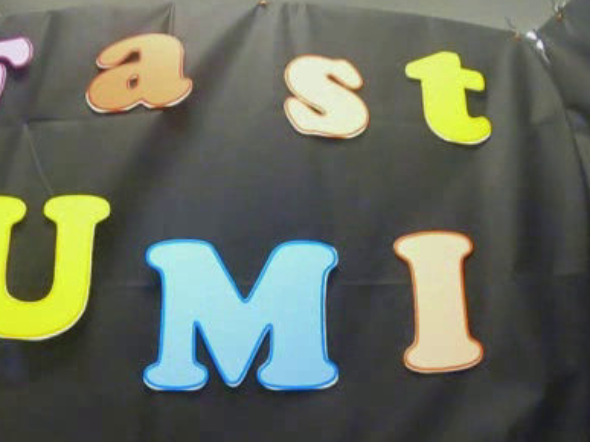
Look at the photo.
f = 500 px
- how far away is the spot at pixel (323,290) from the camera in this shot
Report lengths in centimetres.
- 92.1 cm
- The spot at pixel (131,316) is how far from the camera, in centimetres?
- 85.7 cm
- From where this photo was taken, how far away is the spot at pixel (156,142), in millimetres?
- 956 mm
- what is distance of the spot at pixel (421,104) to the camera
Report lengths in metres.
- 1.095 m
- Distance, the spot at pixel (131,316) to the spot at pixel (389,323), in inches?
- 19.0 in
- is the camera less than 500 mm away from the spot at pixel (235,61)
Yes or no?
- No
